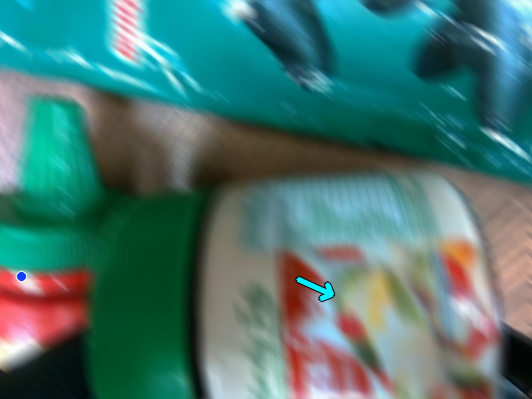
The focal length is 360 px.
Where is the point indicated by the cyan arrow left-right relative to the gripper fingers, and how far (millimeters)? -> right by 7
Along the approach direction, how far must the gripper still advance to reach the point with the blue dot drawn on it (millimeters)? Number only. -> 7
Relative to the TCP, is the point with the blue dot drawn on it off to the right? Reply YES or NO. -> NO
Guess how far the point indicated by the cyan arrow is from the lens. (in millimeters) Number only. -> 66
